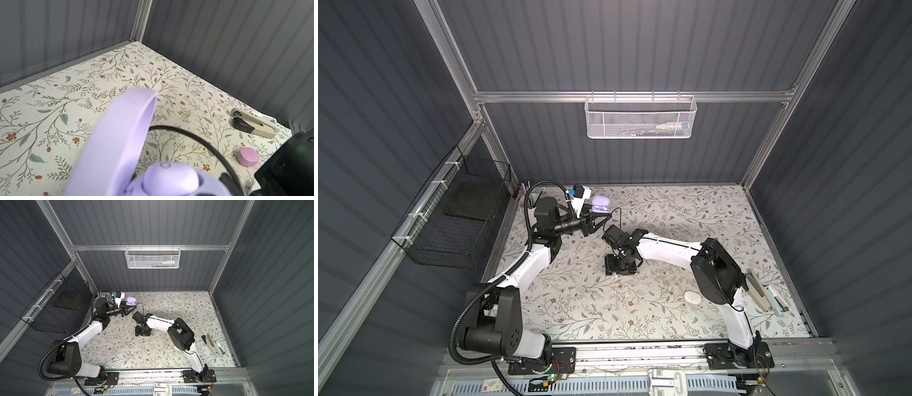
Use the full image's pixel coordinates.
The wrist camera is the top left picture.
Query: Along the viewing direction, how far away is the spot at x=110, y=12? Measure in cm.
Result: About 67.2 cm from the camera.
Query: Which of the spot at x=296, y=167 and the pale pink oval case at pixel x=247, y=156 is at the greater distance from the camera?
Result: The pale pink oval case at pixel x=247, y=156 is further away.
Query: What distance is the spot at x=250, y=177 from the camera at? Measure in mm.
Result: About 482 mm from the camera.
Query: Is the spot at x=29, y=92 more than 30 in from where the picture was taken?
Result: No
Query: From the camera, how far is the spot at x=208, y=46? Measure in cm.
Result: Looks like 76.3 cm.
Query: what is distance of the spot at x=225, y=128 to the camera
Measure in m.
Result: It's 0.589 m away.
